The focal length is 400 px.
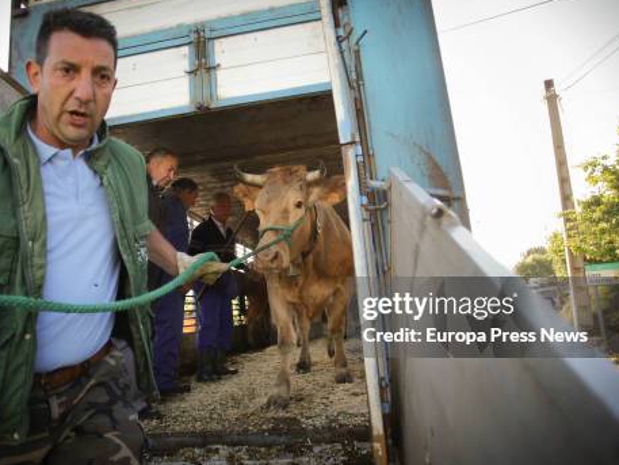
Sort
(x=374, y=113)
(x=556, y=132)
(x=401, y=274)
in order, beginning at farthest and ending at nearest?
(x=556, y=132) → (x=374, y=113) → (x=401, y=274)

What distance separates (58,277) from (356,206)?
1.95 m

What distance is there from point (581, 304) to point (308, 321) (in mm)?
11560

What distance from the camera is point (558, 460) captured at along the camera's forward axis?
0.84 metres

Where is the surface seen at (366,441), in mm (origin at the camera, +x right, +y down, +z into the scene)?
(392, 1471, 2922)

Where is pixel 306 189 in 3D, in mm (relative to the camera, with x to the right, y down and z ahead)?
(-39, -467, 4348)

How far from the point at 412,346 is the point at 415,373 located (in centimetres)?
15

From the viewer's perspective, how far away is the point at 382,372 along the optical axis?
2779mm

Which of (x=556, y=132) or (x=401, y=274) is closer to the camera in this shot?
(x=401, y=274)

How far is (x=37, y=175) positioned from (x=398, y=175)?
1.88 metres

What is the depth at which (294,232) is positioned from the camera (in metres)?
4.03

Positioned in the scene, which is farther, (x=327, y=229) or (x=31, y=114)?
(x=327, y=229)

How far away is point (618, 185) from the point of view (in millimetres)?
15866

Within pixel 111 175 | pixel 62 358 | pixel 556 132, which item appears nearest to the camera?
pixel 62 358

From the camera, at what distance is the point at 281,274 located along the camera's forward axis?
4253 mm

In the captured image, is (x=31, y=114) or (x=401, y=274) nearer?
(x=31, y=114)

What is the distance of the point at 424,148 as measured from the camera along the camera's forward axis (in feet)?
12.6

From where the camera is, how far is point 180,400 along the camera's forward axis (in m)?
4.04

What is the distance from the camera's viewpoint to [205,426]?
3193 millimetres

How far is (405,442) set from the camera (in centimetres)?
257

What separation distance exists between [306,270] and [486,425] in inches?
139

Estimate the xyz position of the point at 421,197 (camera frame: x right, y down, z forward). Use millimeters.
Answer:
(518, -165, 1936)

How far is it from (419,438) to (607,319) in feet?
45.0
